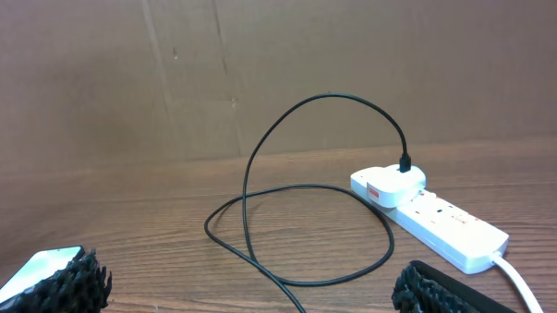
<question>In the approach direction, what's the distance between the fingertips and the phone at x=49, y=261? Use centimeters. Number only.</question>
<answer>24.2</answer>
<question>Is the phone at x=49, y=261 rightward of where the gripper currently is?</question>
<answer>nope</answer>
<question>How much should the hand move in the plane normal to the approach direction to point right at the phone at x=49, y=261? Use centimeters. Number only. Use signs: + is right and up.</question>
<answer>[-28.9, -21.9]</answer>
